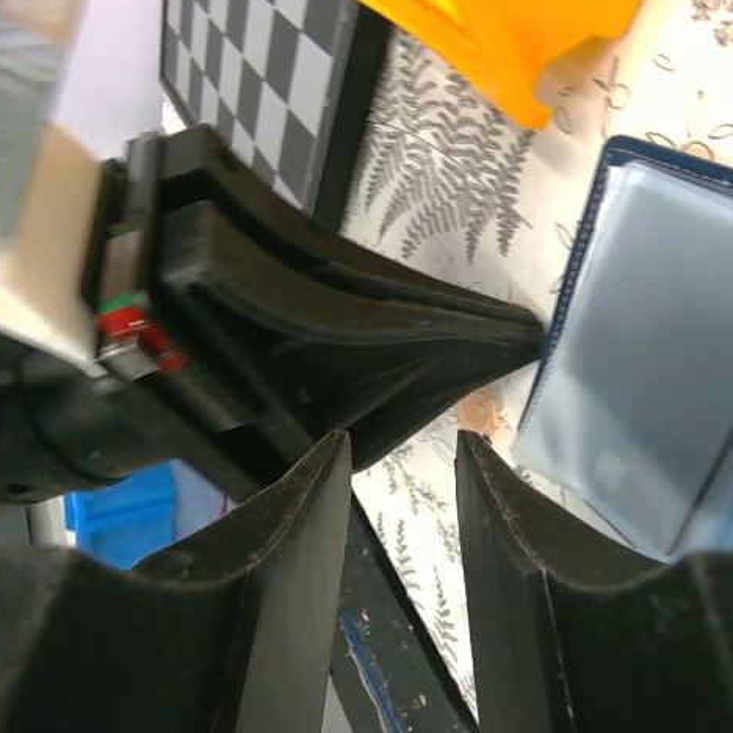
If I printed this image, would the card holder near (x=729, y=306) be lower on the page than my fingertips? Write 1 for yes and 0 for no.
0

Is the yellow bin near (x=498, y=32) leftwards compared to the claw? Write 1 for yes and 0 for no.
0

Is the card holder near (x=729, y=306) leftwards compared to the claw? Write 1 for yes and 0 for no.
0

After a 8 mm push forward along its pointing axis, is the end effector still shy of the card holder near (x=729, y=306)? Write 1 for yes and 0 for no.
1

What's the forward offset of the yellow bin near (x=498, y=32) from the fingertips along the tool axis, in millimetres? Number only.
61

